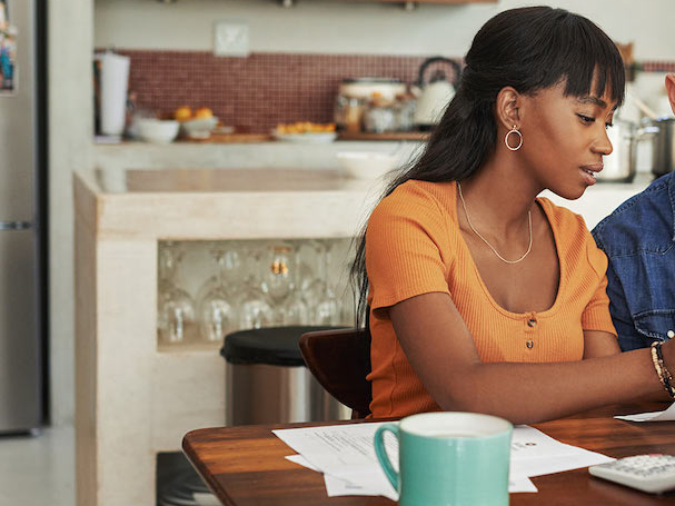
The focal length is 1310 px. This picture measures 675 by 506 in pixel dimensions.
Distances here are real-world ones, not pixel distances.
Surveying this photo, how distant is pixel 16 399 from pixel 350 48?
1938 millimetres

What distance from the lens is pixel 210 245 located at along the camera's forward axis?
272cm

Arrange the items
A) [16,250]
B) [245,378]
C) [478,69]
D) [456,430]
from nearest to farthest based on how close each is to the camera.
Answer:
[456,430] < [478,69] < [245,378] < [16,250]

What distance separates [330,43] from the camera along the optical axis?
5.21m

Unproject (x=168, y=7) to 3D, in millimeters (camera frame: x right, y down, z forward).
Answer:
(-632, -925, 5020)

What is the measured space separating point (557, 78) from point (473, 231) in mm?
216

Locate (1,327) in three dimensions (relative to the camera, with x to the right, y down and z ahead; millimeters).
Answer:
(-1040, 232, 4193)

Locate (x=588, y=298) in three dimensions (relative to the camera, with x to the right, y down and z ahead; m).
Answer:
(0.32, 0.06, 1.65)

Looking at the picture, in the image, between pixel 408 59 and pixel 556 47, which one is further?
pixel 408 59

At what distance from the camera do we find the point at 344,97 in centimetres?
504

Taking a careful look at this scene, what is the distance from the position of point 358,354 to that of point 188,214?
0.79 metres

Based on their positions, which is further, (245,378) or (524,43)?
(245,378)

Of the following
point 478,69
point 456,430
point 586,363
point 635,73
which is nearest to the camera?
point 456,430

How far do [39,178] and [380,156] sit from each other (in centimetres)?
176

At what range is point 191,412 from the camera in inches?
100

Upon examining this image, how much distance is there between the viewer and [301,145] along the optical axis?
184 inches

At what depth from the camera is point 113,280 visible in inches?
95.8

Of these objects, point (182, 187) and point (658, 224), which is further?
point (182, 187)

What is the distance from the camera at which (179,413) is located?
2.54 metres

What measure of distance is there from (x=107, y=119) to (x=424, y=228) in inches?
129

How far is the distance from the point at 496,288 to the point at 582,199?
100 cm

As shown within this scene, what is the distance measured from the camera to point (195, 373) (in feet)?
8.35

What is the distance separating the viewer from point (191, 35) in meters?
5.07
